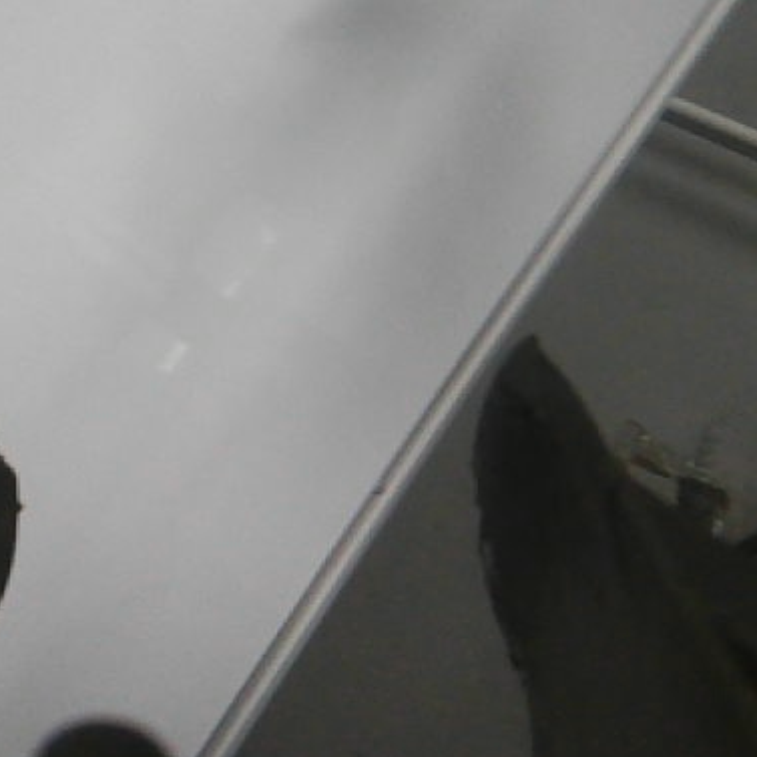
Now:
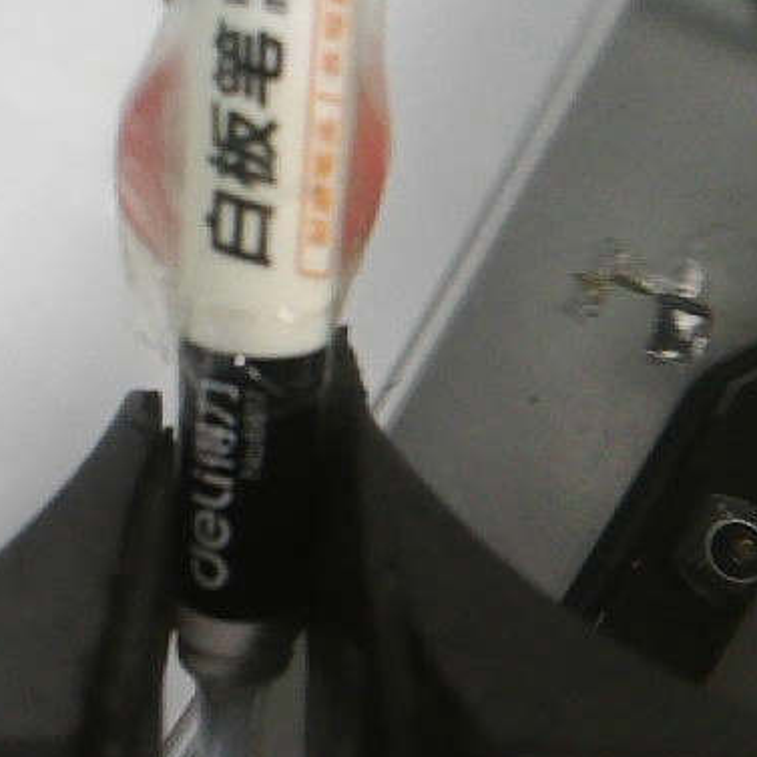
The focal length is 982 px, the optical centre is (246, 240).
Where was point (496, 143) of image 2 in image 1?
[478, 282]
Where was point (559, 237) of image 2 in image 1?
hidden
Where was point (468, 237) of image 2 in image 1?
[452, 359]
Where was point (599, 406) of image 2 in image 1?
hidden
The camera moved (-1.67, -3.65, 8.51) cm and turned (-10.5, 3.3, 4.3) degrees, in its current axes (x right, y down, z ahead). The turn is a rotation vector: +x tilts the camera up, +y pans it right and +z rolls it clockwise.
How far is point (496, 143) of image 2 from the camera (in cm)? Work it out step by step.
In image 1: (478, 282)
Lens distortion: small
Without the rotation = (478, 282) rotated by (10.5, -3.3, -4.3) degrees = (417, 86)
Parallax in x = 417 - 496 = -79 px
Pixels from centre = 417 - 246 = 171 px
Depth = (focal length × move right - pixels from centre × move ahead) / parallax = (982 × (-1.67) - 171 × 8.51) / (-79) = (-1639.94 - 1455.21) / (-79) = -3095.15 / (-79) = 39.2 cm
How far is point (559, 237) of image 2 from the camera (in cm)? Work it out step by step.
In image 1: hidden, so can't triangulate
Depth by eye ≈ 105.5 cm
